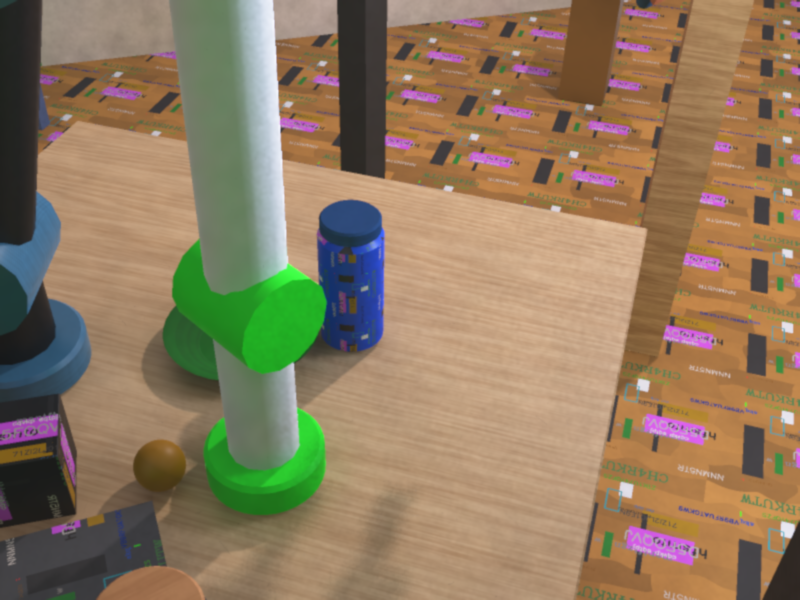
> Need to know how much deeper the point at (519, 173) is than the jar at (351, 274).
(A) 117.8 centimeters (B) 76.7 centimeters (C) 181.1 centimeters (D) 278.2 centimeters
C
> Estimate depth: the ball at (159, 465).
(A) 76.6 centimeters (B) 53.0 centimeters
A
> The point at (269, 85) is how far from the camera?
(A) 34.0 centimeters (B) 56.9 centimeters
B
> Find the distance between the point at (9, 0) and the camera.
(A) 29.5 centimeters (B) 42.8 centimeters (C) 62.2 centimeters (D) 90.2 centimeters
C
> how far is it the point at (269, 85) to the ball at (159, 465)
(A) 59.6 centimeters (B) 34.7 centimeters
B
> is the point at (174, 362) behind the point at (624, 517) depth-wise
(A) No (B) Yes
A
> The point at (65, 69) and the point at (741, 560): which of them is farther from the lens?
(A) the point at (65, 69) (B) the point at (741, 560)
A
